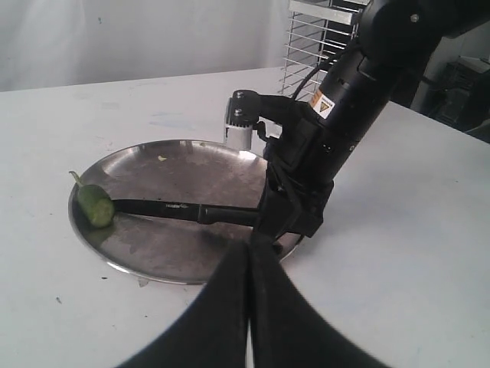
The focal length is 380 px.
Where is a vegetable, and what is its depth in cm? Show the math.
Location: (94, 205)
Opposite edges: (79, 204), (103, 189)
Size in pixels = √((103 - 79)² + (204 - 189)²) = 28 px
Actual size ≈ 2.8 cm
Depth = focal length · actual size / size in pixels = 380 · 2.8 / 28 = 38.0 cm
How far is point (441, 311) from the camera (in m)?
0.358
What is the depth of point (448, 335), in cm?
33.6
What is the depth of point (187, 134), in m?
0.610
